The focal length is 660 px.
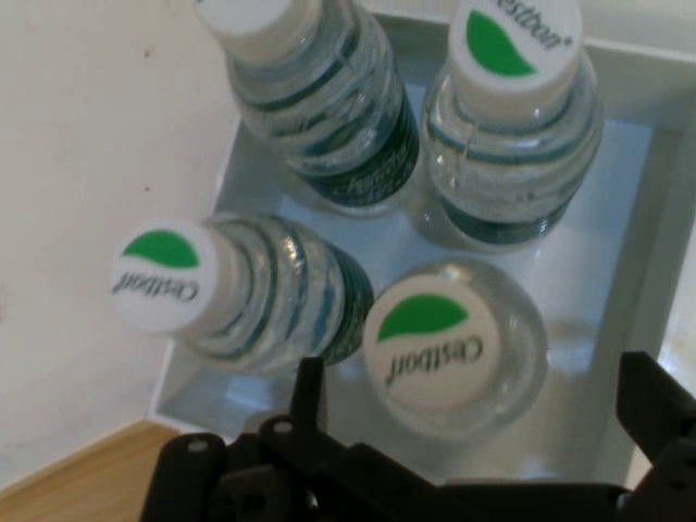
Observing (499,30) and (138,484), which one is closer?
(499,30)

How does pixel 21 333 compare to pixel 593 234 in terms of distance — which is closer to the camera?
pixel 593 234

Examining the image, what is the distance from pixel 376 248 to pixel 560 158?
0.16 metres

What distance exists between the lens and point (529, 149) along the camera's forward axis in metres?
0.19

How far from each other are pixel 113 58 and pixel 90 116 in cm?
3.9

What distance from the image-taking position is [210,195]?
37.8 cm

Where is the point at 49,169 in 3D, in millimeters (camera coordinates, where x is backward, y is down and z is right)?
(-405, -56, -182)

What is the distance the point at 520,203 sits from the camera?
0.23 meters

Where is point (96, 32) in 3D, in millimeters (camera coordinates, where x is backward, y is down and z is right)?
(-410, -141, -156)

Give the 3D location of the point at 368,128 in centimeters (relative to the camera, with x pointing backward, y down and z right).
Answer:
(-23.8, -4.8, 0.7)

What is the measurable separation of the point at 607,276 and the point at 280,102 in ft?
0.63

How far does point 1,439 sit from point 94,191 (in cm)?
15.4

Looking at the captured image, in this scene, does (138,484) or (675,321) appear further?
(138,484)

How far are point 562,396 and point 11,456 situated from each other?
1.012ft

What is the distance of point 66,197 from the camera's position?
399 millimetres

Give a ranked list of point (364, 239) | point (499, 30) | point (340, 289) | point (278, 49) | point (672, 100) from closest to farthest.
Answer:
point (499, 30) < point (278, 49) < point (340, 289) < point (672, 100) < point (364, 239)

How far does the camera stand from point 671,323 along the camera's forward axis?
257 mm

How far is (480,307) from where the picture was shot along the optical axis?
0.567ft

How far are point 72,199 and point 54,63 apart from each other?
9.0 cm

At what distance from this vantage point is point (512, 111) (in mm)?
170

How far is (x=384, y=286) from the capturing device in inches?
13.63

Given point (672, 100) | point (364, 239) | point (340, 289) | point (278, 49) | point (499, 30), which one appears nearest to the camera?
point (499, 30)

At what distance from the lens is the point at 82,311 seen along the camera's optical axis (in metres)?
0.39
